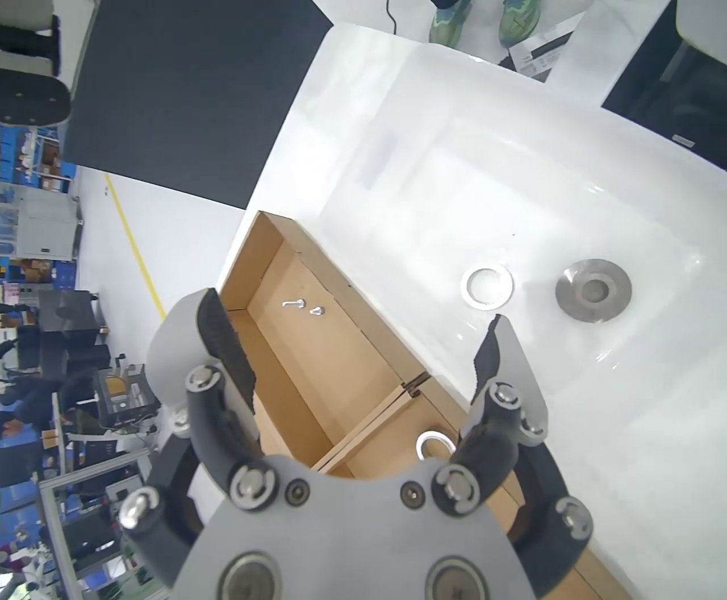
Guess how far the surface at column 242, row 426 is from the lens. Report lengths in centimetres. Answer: Somewhere near 7.6 cm.
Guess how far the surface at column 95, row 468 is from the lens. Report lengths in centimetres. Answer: Somewhere near 216.6 cm.
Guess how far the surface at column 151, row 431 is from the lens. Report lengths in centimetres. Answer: Somewhere near 254.1 cm.
